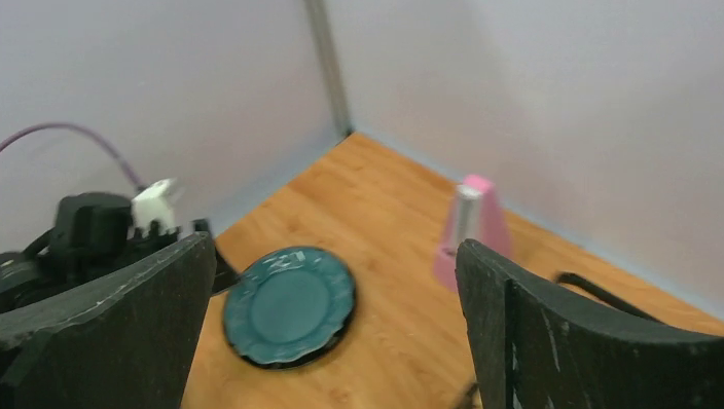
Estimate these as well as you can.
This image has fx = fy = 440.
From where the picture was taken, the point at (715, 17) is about 0.42 meters away.
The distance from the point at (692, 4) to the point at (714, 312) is 0.43 meters.
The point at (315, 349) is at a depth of 0.64 meters.
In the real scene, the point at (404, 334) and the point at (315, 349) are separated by 0.14 meters, point to point.
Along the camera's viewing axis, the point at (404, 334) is 0.68 meters out.
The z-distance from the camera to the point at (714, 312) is 0.62 meters.
